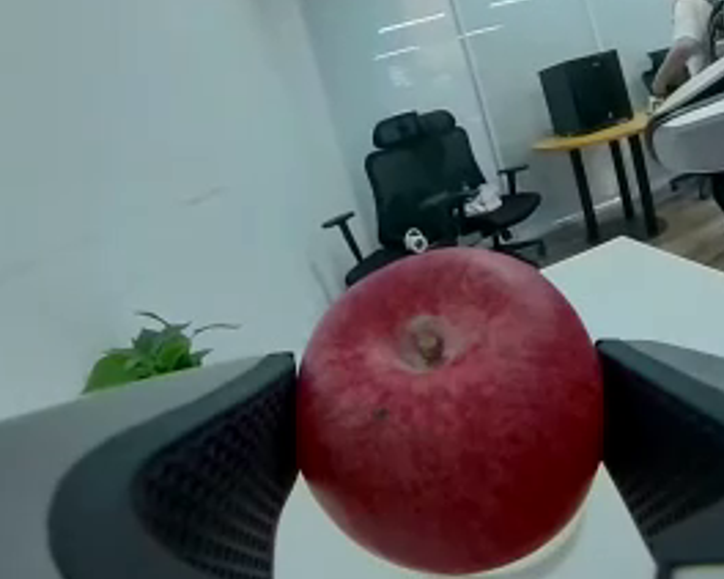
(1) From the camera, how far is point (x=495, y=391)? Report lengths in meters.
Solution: 0.07 m.
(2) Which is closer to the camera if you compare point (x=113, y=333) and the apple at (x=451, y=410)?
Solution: The apple at (x=451, y=410).
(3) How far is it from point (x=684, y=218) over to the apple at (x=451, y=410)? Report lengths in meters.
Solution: 3.09 m.
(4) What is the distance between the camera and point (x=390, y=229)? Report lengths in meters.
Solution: 2.40 m.
